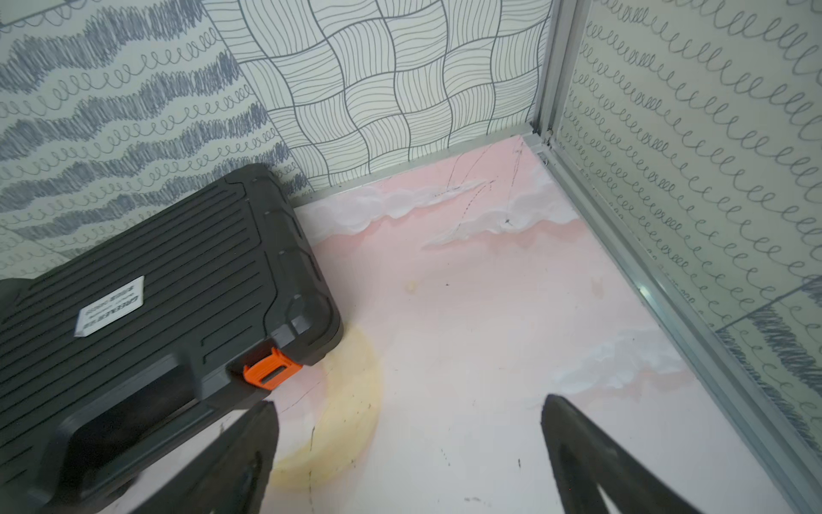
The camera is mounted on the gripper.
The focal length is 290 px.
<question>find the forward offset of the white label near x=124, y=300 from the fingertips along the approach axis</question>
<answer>About 7.4 in.</answer>
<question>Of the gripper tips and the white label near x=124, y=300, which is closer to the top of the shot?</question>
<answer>The white label near x=124, y=300.</answer>
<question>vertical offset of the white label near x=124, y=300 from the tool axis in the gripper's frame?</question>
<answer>Down: 3.7 in.</answer>
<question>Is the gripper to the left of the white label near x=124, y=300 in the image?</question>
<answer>nope</answer>
